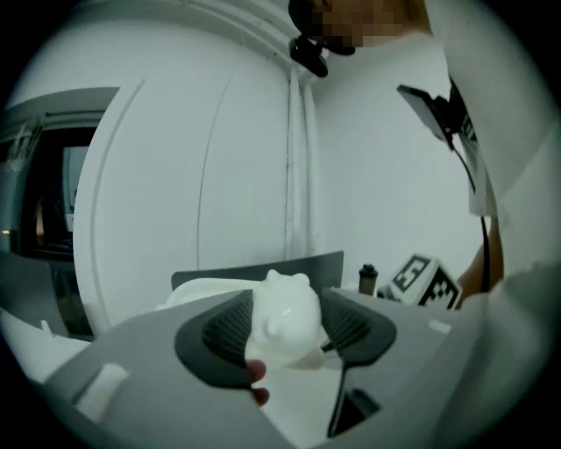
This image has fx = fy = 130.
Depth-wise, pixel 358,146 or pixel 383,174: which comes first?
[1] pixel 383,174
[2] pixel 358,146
[1] pixel 383,174
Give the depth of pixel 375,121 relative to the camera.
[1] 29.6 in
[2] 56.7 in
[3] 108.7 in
[1] 29.6 in
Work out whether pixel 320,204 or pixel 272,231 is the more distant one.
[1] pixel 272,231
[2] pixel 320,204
[2] pixel 320,204
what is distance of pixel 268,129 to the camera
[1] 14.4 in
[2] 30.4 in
[2] 30.4 in
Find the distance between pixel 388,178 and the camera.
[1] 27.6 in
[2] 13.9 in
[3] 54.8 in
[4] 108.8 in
[1] 27.6 in
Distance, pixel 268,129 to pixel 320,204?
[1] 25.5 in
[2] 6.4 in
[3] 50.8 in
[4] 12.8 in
[1] 25.5 in
